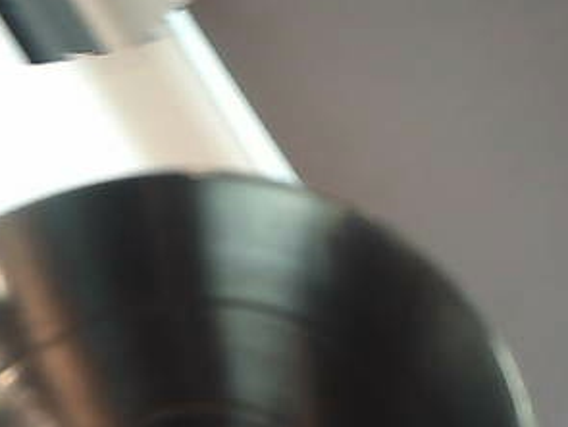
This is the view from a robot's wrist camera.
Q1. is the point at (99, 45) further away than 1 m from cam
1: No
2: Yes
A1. 1: No

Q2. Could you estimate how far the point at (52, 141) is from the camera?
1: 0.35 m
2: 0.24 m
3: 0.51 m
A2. 3: 0.51 m

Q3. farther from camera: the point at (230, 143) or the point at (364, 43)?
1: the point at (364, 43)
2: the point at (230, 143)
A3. 2: the point at (230, 143)

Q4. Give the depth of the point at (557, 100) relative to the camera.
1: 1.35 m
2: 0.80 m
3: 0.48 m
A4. 3: 0.48 m

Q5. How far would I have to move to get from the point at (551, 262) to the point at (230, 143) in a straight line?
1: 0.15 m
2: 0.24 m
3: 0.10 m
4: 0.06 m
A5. 2: 0.24 m

